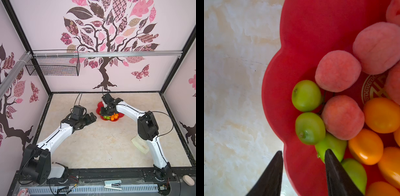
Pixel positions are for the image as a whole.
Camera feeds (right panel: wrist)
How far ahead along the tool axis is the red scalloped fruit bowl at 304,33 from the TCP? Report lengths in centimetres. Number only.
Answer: 6.0
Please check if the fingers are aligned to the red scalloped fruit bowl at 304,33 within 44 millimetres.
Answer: no
